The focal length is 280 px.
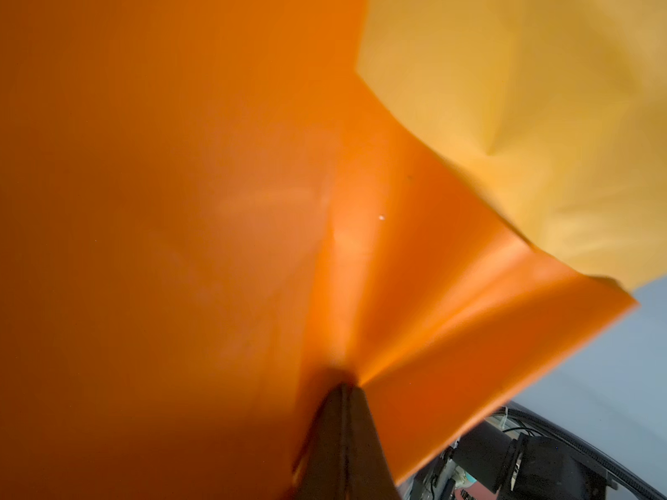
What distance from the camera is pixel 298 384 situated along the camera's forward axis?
0.304 feet

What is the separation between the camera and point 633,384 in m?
0.48

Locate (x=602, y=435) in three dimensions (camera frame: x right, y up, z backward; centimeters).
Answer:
(52.6, -34.0, -54.3)

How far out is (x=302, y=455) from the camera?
0.09 meters

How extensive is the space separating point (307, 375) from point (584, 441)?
2.564ft

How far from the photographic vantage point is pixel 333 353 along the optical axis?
98mm

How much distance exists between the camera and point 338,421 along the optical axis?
0.08m

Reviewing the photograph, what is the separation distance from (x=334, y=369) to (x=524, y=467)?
34.4 cm

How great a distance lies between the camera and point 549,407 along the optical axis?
0.60m

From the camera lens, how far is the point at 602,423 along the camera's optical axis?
536 mm

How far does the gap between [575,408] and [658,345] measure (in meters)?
0.20

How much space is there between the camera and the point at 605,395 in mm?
518

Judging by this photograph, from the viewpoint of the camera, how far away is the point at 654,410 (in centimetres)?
47.3

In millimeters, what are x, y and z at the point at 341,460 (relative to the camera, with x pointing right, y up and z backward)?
(2, -45, -66)

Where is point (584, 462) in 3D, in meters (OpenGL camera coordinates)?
(0.265, -0.209, -0.293)
